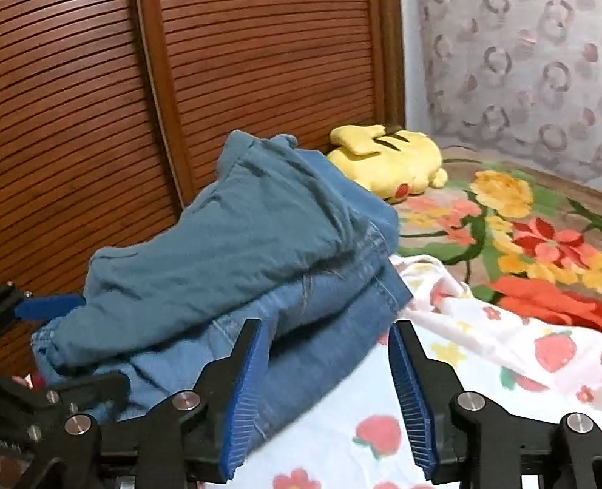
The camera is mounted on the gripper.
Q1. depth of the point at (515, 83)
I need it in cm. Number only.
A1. 153.0

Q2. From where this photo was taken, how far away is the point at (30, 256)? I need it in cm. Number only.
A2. 61.5

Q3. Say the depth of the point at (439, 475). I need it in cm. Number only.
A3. 6.4

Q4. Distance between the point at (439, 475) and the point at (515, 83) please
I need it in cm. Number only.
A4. 196.2

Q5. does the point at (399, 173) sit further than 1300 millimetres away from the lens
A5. No.

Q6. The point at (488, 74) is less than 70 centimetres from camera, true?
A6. No.

